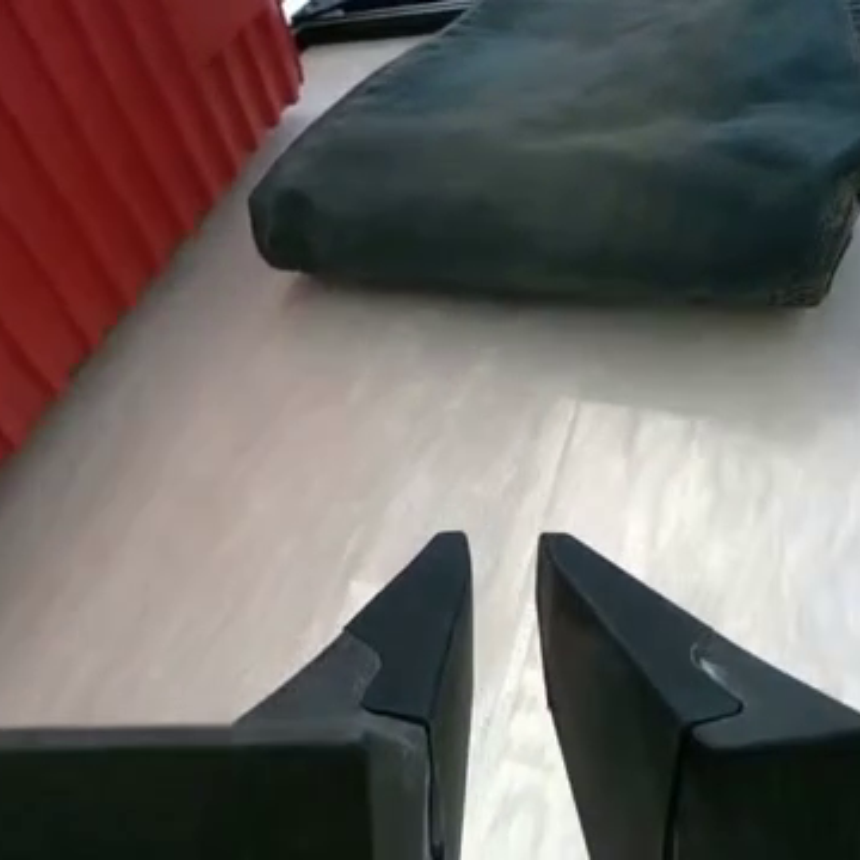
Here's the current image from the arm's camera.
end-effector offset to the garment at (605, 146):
right 0.06m / up 0.06m / forward 0.24m
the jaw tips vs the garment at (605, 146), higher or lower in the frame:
lower
